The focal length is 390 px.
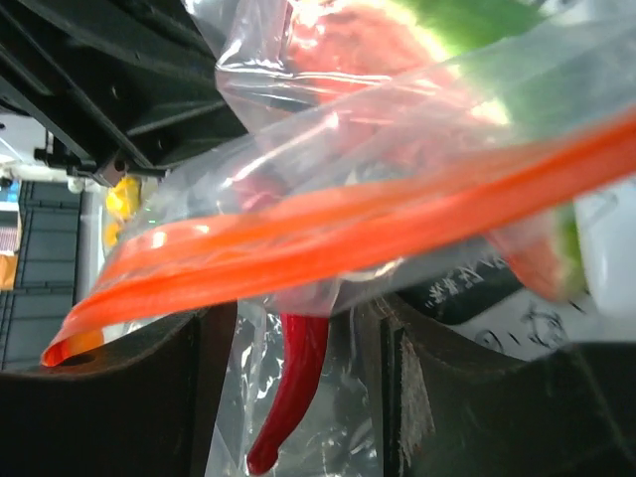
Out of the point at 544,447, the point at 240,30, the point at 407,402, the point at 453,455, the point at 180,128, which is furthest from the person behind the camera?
the point at 180,128

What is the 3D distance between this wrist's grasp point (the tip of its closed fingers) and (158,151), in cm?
9.5

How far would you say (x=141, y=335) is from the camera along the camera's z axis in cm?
9.0

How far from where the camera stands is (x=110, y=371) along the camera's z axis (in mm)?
62

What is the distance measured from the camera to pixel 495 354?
7.4 cm

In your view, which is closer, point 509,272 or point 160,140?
point 509,272

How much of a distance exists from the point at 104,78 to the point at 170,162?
1.70 inches

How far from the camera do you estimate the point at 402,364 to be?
0.295ft

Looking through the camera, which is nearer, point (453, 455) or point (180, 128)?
point (453, 455)

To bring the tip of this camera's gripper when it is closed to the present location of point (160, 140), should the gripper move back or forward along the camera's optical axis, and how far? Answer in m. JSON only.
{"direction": "forward", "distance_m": 0.031}

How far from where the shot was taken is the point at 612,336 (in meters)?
0.084

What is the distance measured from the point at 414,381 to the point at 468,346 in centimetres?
1.3

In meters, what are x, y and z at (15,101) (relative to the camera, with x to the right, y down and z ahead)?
(-0.118, -0.055, 0.150)

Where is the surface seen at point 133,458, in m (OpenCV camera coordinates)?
(-0.033, 0.039, 0.070)

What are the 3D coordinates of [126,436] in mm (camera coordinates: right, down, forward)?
(-32, 33, 65)

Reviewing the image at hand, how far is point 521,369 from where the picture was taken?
43 millimetres

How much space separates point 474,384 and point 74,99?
17.6cm

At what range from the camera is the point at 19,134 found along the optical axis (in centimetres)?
40.2

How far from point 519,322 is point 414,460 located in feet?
0.152

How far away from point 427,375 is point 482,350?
0.015m

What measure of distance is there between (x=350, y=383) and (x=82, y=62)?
0.165 meters

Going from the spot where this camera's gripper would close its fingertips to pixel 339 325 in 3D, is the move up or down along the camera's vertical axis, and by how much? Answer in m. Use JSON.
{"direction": "down", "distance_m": 0.021}

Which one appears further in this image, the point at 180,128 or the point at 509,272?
the point at 180,128

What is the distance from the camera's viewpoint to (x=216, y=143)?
17.6cm

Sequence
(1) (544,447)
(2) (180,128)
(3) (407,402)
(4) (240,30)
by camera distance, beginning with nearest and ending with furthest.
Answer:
(1) (544,447) < (3) (407,402) < (4) (240,30) < (2) (180,128)

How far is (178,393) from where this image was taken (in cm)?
8.9

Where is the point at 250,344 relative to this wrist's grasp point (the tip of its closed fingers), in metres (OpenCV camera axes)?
(-0.039, 0.054, 0.120)
